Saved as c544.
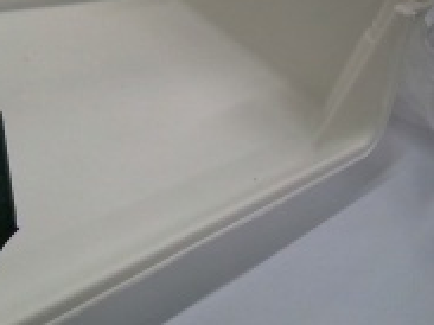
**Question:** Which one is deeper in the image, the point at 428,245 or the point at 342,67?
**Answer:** point at 342,67

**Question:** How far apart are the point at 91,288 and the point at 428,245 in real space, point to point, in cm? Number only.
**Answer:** 15.2

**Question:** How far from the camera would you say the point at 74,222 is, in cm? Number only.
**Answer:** 18.9

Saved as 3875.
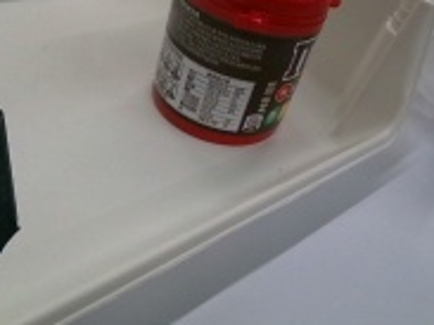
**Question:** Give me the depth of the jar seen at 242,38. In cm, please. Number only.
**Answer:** 19.9

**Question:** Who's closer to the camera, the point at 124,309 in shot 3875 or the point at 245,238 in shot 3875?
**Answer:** point at 124,309 in shot 3875

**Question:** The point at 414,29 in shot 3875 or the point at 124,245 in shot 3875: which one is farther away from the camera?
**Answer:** point at 414,29 in shot 3875

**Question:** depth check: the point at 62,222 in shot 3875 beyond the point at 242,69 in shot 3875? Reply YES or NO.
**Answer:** NO.

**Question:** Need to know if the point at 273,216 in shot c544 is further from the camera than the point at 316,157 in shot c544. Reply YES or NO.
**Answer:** NO.

